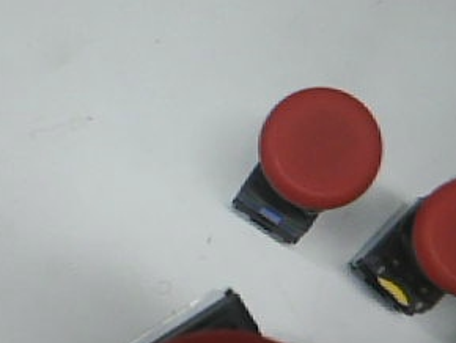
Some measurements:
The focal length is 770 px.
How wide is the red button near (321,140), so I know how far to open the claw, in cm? 3.7 cm
